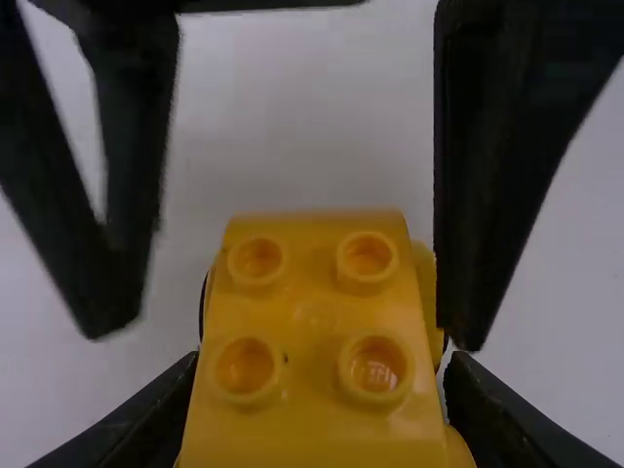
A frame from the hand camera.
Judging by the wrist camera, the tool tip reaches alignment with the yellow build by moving up.
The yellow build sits 6 cm from the camera.
